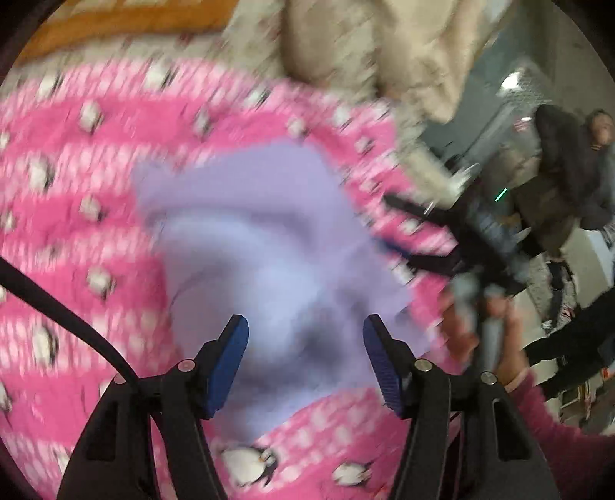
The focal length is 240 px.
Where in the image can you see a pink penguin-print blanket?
[77,215]

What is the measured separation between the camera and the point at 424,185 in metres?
0.569

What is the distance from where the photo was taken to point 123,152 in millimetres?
216

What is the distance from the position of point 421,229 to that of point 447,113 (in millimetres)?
507

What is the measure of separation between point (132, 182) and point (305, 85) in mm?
329

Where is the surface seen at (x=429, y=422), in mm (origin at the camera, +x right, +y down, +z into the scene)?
(34, 46, 48)

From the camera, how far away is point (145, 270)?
22.3 centimetres

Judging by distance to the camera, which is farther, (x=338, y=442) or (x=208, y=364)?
(x=338, y=442)

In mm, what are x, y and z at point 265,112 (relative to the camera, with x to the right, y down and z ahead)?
(-69, -235, 328)

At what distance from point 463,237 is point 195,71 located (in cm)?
36.7

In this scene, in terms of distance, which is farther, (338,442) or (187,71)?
(187,71)

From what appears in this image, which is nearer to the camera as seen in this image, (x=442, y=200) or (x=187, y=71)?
(x=187, y=71)

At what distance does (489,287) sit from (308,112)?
0.388 m

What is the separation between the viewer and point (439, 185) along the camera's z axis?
60.6cm

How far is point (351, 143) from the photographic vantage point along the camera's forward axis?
0.425m

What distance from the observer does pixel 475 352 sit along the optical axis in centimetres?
16.3

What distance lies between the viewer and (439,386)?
6.2 cm

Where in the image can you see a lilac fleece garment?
[265, 246]

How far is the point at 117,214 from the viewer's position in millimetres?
238
